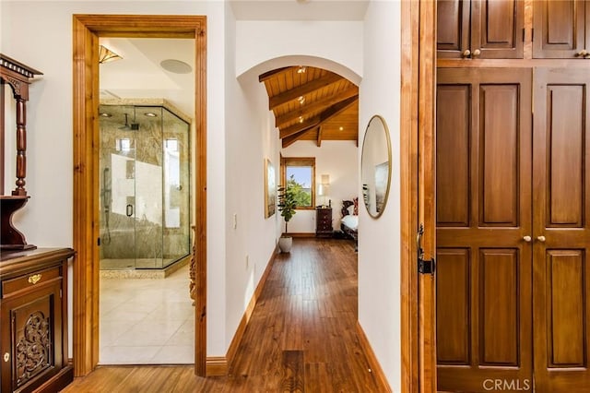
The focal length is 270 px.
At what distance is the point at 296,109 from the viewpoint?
591 cm

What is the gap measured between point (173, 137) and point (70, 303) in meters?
3.53

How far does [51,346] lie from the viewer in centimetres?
173

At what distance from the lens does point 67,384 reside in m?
1.82

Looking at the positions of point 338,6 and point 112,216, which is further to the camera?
point 112,216

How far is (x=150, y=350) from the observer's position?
225 cm

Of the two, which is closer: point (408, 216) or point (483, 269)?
point (408, 216)

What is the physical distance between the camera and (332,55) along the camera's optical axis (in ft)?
7.48

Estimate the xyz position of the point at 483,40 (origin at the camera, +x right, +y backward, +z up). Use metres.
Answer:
(1.18, -1.68, 0.98)

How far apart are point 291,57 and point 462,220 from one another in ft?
6.01

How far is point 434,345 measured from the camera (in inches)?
48.9

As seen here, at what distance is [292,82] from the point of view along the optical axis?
4418mm

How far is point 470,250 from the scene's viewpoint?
167cm

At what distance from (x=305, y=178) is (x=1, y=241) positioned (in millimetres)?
7576

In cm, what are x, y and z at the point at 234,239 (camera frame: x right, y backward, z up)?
(-51, -228, -36)

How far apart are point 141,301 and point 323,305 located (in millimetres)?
2245

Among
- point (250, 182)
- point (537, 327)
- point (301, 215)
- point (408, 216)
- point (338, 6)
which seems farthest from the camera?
point (301, 215)

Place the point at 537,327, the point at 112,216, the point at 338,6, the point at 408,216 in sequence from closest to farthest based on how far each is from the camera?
the point at 408,216 < the point at 537,327 < the point at 338,6 < the point at 112,216

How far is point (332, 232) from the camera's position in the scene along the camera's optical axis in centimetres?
853

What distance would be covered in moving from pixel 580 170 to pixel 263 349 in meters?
2.57

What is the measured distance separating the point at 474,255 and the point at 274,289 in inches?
106

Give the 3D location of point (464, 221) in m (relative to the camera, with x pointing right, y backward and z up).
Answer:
(1.05, -1.67, -0.16)

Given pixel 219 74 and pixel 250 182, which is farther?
pixel 250 182
